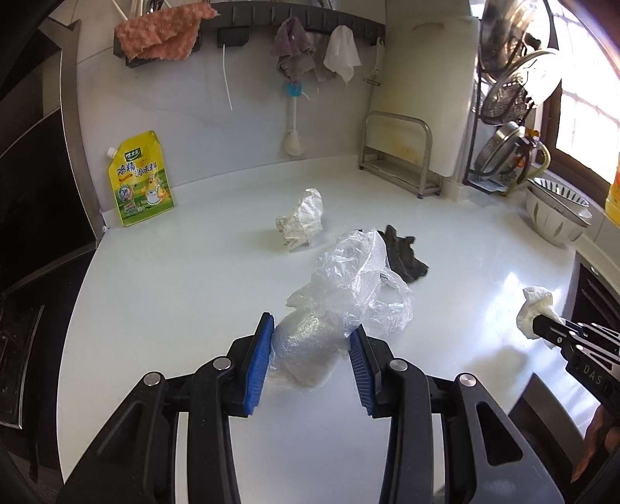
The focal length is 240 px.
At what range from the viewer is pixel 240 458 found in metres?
0.119

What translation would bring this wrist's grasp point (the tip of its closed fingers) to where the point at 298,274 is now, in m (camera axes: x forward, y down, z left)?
(0.146, -0.018, 0.014)

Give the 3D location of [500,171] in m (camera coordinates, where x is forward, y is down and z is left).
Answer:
(0.456, -0.237, -0.514)

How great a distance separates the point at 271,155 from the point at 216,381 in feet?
1.708

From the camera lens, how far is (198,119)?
383 millimetres

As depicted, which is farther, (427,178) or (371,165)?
(371,165)

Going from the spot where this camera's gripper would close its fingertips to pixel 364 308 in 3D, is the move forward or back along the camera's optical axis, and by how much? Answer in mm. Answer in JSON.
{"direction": "back", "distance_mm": 20}

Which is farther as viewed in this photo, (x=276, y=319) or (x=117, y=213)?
(x=117, y=213)

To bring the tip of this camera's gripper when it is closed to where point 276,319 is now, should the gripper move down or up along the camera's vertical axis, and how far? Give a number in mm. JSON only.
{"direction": "down", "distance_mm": 23}

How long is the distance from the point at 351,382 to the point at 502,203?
656 mm

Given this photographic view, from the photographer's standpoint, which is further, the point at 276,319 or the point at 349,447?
the point at 276,319

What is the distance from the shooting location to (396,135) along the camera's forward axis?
18.32 inches

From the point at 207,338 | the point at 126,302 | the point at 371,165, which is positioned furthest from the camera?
the point at 371,165

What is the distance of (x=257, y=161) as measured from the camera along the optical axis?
496 millimetres

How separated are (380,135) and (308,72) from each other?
0.232m

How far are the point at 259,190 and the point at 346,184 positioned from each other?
0.635 feet

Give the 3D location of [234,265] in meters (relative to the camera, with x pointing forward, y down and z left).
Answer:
(0.289, 0.007, 0.095)

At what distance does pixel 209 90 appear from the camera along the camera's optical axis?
35.6 centimetres

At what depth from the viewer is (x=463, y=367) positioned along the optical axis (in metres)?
0.171

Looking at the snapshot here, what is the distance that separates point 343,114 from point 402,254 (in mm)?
436

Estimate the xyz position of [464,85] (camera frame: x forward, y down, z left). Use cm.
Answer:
(28.8, -33.1, -29.2)

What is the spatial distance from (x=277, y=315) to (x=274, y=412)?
9.9 cm

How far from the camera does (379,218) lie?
386mm

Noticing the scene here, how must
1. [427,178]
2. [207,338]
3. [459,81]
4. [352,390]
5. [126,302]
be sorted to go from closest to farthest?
[352,390] → [207,338] → [126,302] → [459,81] → [427,178]

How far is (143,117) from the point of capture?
32.1 centimetres

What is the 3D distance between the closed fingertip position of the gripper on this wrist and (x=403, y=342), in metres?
0.119

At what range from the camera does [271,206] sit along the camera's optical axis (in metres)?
0.419
